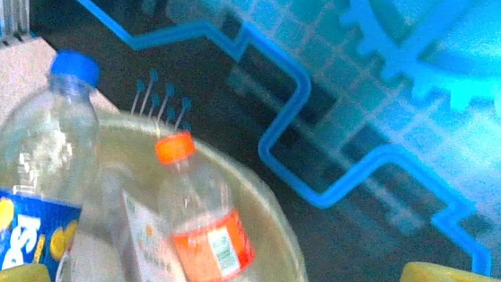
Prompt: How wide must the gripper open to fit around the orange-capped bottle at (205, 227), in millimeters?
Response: about 57 mm

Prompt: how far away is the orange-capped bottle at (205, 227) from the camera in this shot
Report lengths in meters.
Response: about 0.258 m

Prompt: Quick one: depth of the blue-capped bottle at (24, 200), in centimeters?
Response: about 19.4 cm

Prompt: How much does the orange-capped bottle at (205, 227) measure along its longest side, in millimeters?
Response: about 115 mm

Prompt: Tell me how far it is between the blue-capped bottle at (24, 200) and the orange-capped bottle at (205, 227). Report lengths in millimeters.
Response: about 120 mm

